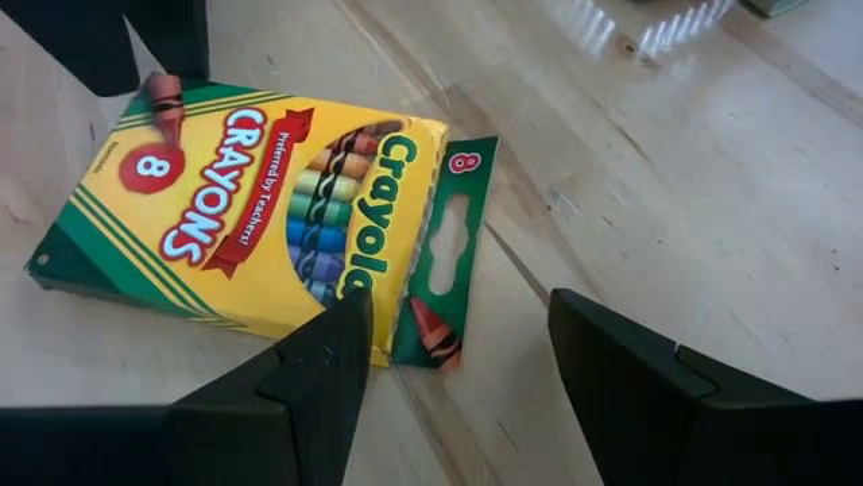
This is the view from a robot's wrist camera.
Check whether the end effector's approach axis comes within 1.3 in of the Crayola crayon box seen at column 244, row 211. No
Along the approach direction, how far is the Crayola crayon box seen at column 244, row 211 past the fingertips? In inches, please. 0.5 in
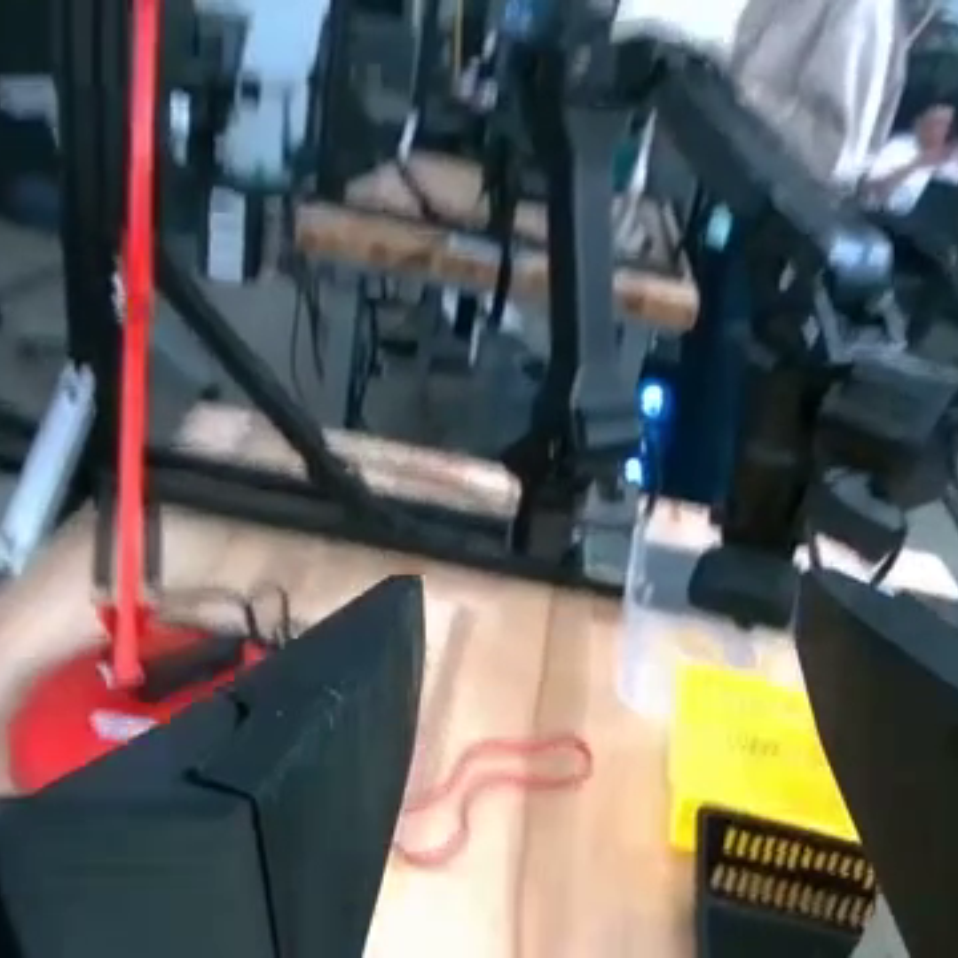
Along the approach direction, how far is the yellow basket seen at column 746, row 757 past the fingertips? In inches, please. 13.0 in
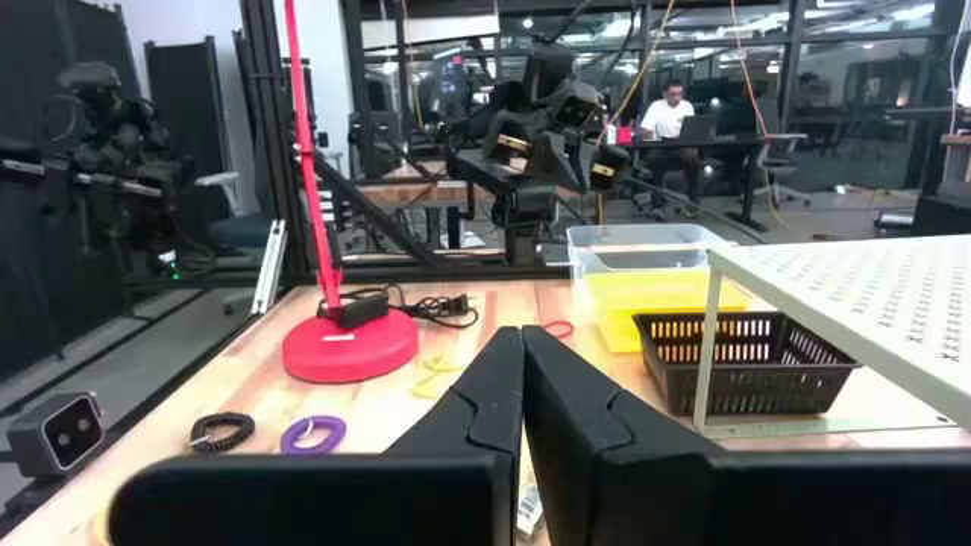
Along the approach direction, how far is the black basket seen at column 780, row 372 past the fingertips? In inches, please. 9.5 in
